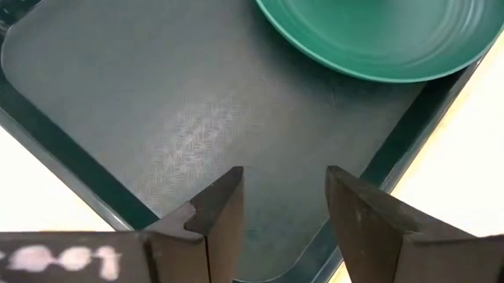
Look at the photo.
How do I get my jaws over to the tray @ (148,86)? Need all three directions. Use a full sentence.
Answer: My fingers reach the tray @ (148,86) once I move 10.9 cm to the left, 0.7 cm up and 14.5 cm forward.
